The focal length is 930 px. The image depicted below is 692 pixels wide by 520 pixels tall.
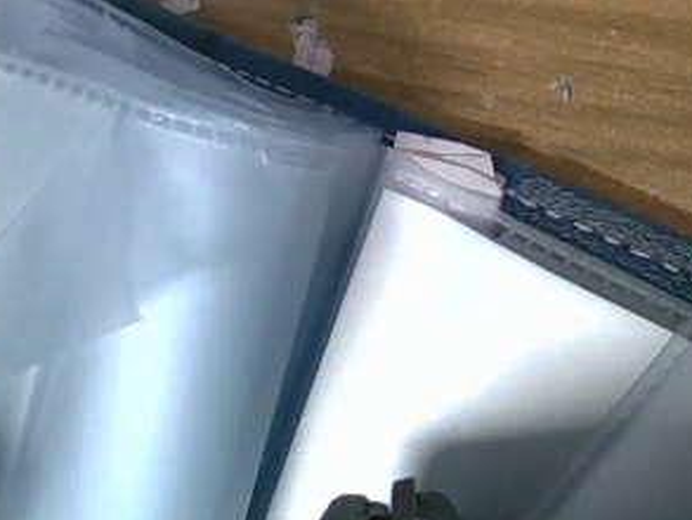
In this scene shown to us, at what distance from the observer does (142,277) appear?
99 millimetres

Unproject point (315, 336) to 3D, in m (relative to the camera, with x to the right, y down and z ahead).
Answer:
(-0.003, 0.008, 0.102)

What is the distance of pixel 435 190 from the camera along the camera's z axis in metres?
0.093

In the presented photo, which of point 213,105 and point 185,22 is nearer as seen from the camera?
point 213,105

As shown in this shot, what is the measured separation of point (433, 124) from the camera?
0.322 ft

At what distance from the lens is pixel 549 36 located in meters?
0.090

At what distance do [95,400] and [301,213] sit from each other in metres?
0.031

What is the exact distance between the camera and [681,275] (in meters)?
0.082

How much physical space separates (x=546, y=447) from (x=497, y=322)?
0.042ft

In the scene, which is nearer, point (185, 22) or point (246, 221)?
point (246, 221)

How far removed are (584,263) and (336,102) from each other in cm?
3.5

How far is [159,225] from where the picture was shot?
0.098 metres

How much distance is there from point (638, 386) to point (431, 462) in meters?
0.023

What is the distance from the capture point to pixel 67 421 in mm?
105

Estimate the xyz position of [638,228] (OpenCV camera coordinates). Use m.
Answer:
(0.027, -0.003, 0.085)

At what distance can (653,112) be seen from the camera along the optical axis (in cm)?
8.4

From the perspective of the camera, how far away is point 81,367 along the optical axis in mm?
103

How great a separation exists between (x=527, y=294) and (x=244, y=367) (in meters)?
0.031

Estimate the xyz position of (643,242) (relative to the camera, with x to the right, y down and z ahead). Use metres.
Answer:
(0.027, -0.002, 0.084)

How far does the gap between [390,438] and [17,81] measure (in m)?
0.056

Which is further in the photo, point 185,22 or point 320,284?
point 185,22
